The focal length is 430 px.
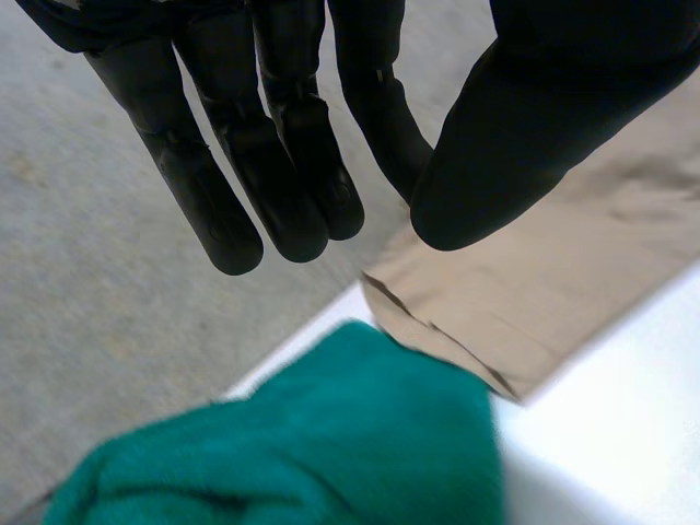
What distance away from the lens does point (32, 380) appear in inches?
21.91

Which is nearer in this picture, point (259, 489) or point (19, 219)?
point (259, 489)

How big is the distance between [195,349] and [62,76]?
16.03 inches

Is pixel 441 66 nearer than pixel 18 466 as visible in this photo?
No

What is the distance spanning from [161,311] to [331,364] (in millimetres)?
347

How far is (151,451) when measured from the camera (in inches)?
11.32

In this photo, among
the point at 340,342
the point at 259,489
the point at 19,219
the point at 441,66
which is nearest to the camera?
the point at 259,489

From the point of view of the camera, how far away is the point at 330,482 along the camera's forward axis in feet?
0.729

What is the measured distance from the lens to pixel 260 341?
2.146 feet

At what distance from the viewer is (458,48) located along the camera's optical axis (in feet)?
2.491

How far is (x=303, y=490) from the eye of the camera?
0.226 meters

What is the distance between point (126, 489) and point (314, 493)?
0.137 metres

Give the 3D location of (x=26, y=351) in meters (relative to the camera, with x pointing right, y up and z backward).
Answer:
(-0.422, -0.111, -0.554)

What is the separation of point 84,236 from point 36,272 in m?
0.073

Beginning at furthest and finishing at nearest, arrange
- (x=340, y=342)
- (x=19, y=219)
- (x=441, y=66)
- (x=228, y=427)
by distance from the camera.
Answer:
(x=441, y=66) → (x=19, y=219) → (x=340, y=342) → (x=228, y=427)

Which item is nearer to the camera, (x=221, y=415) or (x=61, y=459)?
(x=221, y=415)

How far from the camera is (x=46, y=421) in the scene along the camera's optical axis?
56.3 cm

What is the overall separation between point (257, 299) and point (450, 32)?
0.570m

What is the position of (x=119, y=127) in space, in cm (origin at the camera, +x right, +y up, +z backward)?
(-31.7, 19.1, -58.4)

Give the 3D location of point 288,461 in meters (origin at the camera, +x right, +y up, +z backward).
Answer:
(-0.035, -0.108, -0.236)

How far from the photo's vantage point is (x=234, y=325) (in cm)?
64.1

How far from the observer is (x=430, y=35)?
0.740 metres

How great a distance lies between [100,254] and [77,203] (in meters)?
0.072
